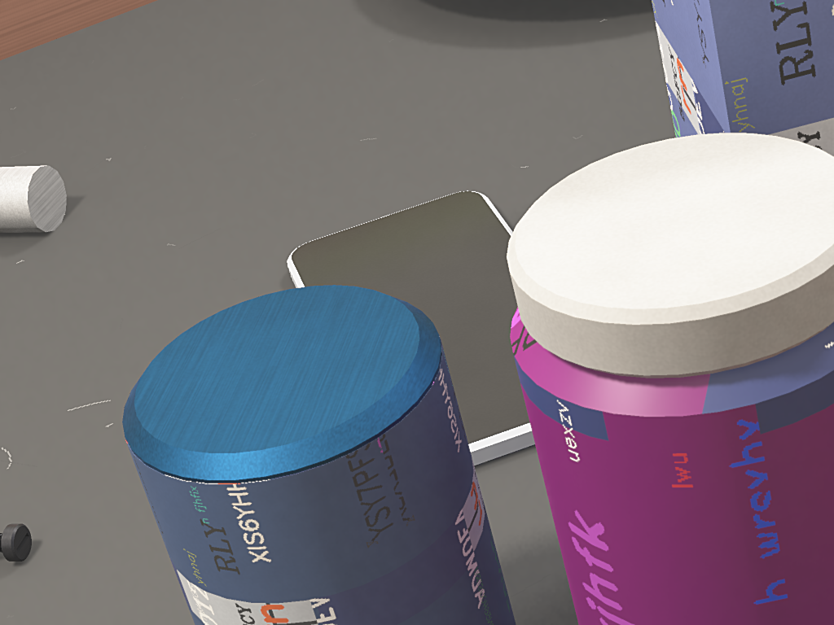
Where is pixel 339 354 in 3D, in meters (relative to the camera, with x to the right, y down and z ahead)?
(-0.017, 0.009, 0.426)

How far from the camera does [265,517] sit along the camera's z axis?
15.92 inches

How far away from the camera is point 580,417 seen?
35.5 cm

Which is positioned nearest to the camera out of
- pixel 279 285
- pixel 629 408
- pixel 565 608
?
pixel 629 408

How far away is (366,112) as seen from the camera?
80.1 cm

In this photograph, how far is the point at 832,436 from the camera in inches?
13.78

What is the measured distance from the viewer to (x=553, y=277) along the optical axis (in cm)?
35.4

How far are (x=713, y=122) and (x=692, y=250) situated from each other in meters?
0.08

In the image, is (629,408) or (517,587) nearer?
(629,408)

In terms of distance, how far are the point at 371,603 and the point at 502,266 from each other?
0.809ft

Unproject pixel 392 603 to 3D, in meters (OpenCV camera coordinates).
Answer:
(-0.005, 0.064, 0.421)

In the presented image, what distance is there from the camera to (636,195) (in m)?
0.37

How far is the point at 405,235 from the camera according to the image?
2.242 feet

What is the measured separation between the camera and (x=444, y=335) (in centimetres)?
61.9

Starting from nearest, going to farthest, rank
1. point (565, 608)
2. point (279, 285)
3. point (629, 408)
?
point (629, 408), point (565, 608), point (279, 285)

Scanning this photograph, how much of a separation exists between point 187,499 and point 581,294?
0.11m

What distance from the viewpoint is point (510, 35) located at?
0.83 m

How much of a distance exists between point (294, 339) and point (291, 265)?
0.825 feet

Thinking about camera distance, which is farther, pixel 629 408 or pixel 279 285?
pixel 279 285

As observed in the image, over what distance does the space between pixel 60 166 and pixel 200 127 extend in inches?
2.47

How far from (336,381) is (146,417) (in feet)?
0.14

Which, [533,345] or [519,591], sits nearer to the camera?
[533,345]

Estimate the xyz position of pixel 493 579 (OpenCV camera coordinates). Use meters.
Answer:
(0.018, 0.063, 0.449)
